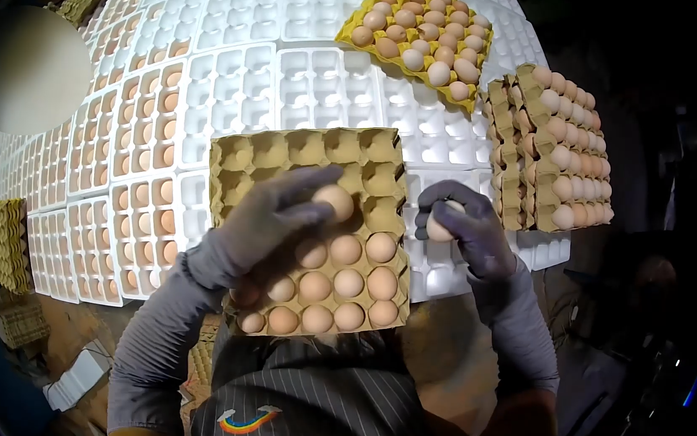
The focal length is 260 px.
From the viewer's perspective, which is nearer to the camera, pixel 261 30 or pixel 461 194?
pixel 461 194

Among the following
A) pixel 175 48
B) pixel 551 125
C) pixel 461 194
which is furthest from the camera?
pixel 175 48

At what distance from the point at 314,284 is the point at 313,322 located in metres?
0.05

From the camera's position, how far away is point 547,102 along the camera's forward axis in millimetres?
296

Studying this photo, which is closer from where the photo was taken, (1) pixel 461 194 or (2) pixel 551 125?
(1) pixel 461 194

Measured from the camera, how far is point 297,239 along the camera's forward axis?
0.34 metres

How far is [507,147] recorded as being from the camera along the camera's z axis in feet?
1.32

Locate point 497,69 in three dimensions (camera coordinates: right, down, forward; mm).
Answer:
(366, -357, 470)

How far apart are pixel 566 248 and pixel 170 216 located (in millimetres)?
933

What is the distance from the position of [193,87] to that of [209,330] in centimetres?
65.1

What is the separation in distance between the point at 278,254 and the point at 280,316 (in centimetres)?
8.9

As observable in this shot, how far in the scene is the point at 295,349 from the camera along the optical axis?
0.38 metres

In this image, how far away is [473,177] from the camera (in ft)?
1.54

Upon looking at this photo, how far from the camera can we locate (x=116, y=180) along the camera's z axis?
35.4 cm

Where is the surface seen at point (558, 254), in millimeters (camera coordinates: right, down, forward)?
(565, 92, 513)

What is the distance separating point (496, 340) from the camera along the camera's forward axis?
0.950 feet

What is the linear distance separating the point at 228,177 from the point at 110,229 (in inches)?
12.71

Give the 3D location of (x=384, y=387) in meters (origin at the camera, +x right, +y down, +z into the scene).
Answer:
(0.044, 0.192, 0.246)

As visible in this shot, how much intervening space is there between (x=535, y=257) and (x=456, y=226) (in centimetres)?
44.5

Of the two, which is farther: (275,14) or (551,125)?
(275,14)

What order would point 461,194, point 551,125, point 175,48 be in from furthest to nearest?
point 175,48, point 551,125, point 461,194

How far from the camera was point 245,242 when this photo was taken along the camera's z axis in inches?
9.13

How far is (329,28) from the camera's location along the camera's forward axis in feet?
1.39
